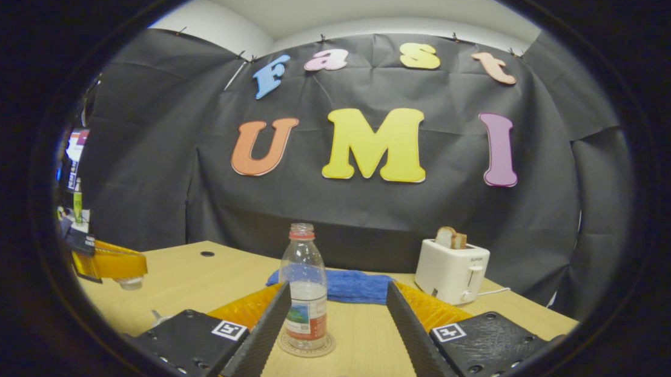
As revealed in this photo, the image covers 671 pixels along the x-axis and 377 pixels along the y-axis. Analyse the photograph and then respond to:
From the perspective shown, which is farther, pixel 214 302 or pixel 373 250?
pixel 373 250

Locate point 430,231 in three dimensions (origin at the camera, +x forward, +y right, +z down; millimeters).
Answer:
(553, 303, 153)

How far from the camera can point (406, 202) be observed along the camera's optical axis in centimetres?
58.8

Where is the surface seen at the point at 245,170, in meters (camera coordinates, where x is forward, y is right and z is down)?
(0.824, -0.414, -0.099)

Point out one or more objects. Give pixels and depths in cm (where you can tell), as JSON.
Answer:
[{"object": "pale round lid", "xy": [129, 282]}, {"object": "white toaster", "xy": [453, 270], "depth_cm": 32.9}, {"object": "bottle", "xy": [306, 301], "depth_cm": 19.2}]

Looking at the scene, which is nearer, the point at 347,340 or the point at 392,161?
the point at 347,340

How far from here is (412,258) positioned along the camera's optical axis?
1.892 ft

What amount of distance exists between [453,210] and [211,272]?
0.780 meters

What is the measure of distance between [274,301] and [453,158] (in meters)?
0.644

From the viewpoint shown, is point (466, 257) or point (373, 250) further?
point (373, 250)

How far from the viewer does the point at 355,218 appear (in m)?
0.633

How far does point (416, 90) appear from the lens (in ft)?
2.106

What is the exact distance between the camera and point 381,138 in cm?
65.0

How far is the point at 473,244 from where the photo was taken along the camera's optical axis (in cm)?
49.8

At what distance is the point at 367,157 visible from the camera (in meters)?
0.655

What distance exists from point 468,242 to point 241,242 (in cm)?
91.3

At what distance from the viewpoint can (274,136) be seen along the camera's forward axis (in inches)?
32.15

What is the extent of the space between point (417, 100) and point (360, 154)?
0.341 m
